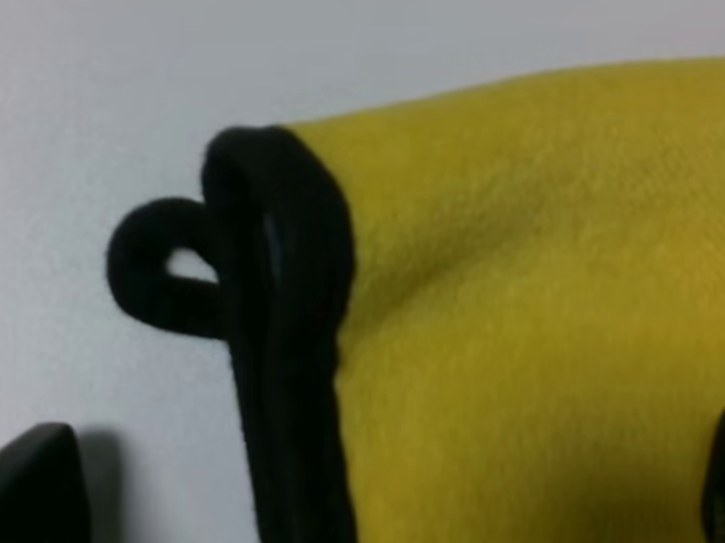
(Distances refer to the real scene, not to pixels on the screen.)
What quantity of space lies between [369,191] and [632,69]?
0.05 m

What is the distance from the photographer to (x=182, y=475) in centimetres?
12.0

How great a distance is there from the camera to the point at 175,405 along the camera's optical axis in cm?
12.1

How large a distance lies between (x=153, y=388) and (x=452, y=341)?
0.149 feet

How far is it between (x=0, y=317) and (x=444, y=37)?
0.280ft

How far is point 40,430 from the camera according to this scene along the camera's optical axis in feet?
0.35

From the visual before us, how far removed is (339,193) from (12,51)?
5.8 centimetres

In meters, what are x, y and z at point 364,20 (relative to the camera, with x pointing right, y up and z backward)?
(0.000, 0.043, -0.139)

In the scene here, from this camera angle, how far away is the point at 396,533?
0.11 metres

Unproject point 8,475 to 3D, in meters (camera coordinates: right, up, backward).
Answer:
(-0.041, -0.024, -0.094)

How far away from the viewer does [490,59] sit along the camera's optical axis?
0.468 feet

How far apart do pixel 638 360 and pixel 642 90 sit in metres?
0.04

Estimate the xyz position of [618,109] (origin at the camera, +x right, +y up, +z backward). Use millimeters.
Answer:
(40, 25, -128)

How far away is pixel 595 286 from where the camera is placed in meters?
0.13

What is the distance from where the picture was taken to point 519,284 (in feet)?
0.41

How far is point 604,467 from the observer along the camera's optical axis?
12.2 centimetres

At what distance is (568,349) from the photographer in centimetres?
12.6

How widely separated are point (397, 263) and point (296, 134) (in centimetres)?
2.3
